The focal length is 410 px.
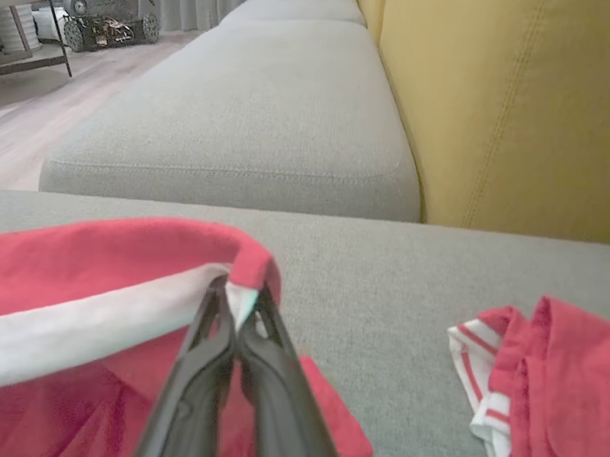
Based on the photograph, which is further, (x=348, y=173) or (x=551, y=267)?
(x=348, y=173)

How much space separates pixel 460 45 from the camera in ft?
1.698

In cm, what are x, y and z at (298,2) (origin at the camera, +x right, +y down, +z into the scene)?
(-3.6, -100.6, 187.4)

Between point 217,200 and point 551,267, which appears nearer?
point 551,267

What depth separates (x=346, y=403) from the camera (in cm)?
20.2

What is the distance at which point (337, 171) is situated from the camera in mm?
533

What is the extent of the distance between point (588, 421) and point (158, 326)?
174mm

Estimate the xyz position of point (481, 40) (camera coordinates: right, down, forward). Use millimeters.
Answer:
(177, -191, 457)

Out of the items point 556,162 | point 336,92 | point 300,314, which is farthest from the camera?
point 336,92

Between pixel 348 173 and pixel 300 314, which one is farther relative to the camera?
pixel 348 173

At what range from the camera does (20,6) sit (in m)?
2.627

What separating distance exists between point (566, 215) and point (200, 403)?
19.62 inches

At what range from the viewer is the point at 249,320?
8.5 centimetres

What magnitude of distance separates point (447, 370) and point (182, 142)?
458 millimetres

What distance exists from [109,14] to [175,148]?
308.1 cm

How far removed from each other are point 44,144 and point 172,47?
5.829 feet

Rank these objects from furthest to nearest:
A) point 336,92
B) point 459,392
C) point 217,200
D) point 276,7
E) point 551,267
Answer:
1. point 276,7
2. point 336,92
3. point 217,200
4. point 551,267
5. point 459,392

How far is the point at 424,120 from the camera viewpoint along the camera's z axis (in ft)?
2.079

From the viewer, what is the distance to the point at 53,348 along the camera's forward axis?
104mm

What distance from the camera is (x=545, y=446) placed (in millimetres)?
169

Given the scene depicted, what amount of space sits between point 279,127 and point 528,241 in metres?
0.343

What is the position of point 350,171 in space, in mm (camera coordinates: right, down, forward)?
(56, -71, 535)

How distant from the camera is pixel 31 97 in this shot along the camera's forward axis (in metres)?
1.924
